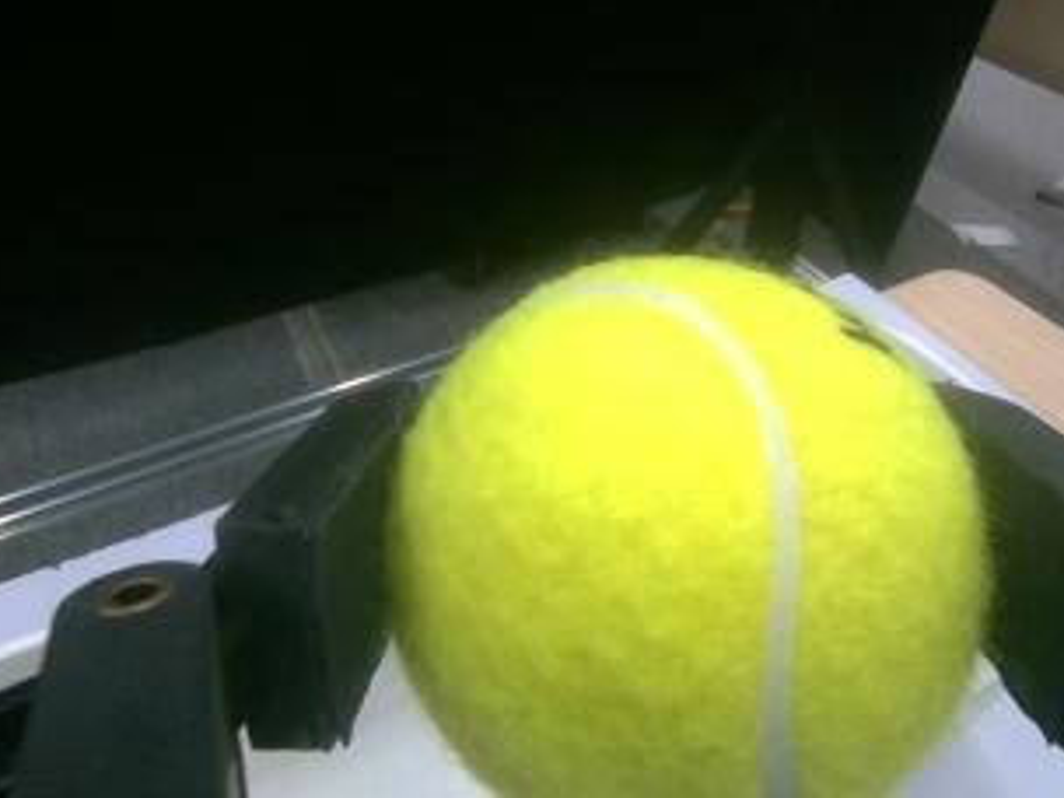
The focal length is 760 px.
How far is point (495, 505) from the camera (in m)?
0.07
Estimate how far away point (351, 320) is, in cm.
139.4
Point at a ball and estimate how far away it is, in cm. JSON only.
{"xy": [687, 558], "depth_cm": 6.5}
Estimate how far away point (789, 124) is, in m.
1.35
